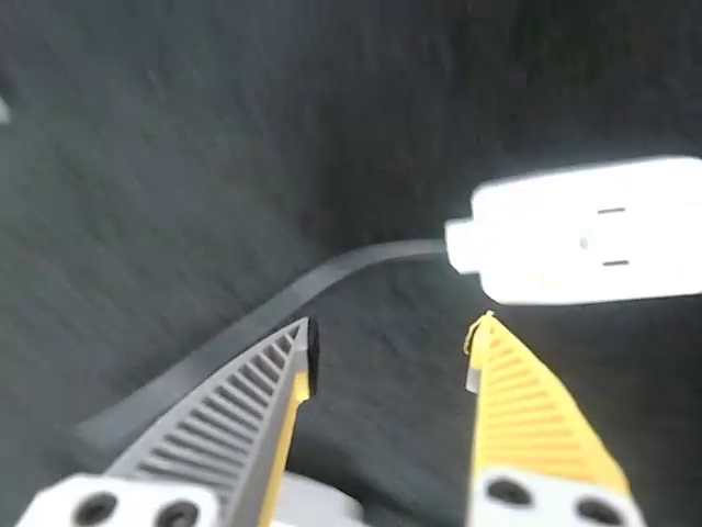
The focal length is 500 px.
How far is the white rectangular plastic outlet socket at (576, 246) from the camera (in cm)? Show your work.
Physical size ≈ 3.3 cm
Edges: (570, 168), (581, 303)
Size in pixels = √((581 - 570)² + (303 - 168)²) = 135 px
Depth = focal length · physical size / size in pixels = 500 · 3.3 / 135 = 12.2 cm
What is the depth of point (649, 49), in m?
0.127
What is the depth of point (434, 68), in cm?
14.0
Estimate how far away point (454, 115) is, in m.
0.141
